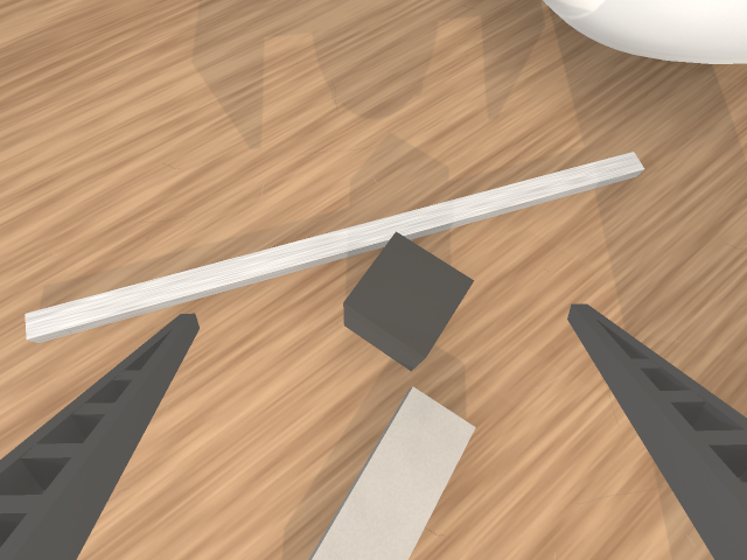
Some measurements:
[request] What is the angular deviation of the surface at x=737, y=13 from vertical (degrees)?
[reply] 15
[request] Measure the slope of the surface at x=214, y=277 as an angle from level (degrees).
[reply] 0
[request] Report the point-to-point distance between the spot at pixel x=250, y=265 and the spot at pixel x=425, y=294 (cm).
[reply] 7.0
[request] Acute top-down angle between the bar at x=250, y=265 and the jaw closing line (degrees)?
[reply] 17
